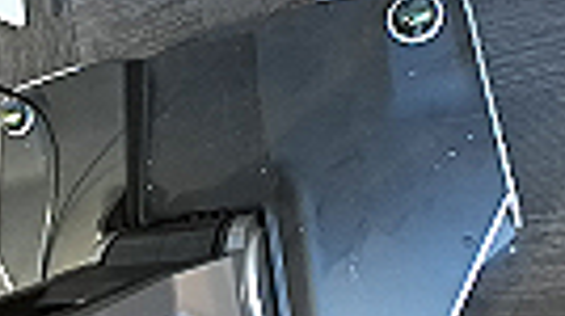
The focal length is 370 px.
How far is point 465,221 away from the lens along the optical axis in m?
0.364

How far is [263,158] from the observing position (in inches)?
17.70

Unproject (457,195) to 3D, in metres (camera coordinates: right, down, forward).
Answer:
(0.169, 0.037, 0.370)

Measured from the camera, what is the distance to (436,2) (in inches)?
15.49

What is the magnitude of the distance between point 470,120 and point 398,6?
0.457 feet

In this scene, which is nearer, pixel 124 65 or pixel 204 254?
pixel 204 254

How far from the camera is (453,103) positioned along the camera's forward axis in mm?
384

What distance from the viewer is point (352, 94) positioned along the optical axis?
1.349ft

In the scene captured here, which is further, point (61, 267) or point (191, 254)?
point (61, 267)

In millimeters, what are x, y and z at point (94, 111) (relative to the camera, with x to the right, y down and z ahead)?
(-257, -64, 489)

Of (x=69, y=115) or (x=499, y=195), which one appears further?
(x=69, y=115)

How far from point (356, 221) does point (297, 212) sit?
0.063 metres

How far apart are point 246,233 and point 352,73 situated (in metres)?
0.209

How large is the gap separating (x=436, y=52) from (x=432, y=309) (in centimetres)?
25.7

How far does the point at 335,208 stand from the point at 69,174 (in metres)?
0.358

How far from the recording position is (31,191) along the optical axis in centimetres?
49.1

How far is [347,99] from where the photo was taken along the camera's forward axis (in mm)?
411

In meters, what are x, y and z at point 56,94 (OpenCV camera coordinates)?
(-0.324, -0.091, 0.509)

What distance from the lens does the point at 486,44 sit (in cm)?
41.5

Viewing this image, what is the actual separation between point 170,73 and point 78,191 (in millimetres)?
206

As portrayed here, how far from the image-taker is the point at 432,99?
0.390m
